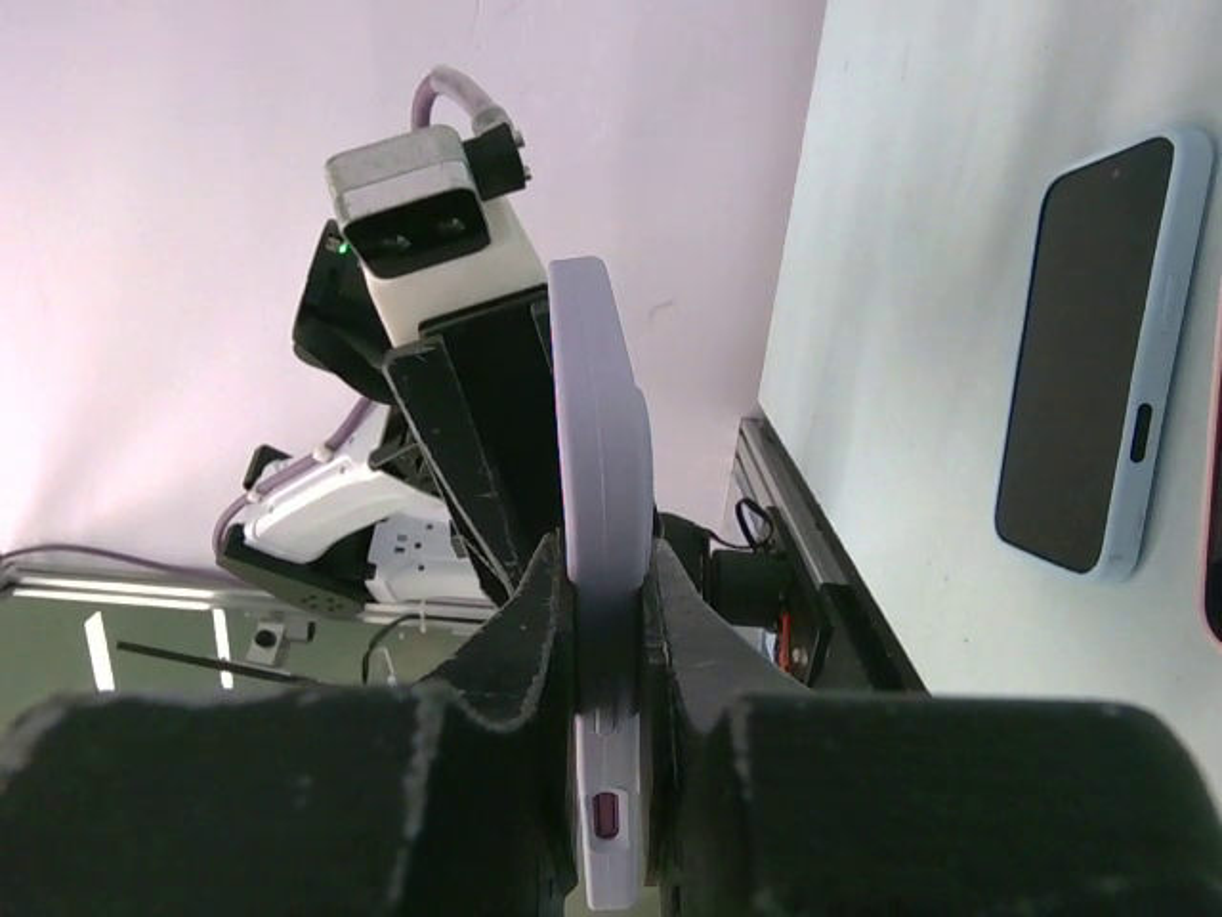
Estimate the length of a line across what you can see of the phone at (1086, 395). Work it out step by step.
Real size: about 14.5 cm
Edge pixels: (1055, 563), (1135, 143)
Apparent size = sqrt((1135 - 1055)^2 + (563 - 143)^2) = 428 px
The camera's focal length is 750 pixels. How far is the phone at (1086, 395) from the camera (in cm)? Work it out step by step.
Depth = focal length * real size / apparent size = 750 * 14.5 / 428 = 25.4 cm
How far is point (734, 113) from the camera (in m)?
0.753
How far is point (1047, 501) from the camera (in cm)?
27.7
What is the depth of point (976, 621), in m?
0.339
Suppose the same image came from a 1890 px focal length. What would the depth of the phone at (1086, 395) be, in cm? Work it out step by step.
Depth = focal length * real size / apparent size = 1890 * 14.5 / 428 = 64.0 cm
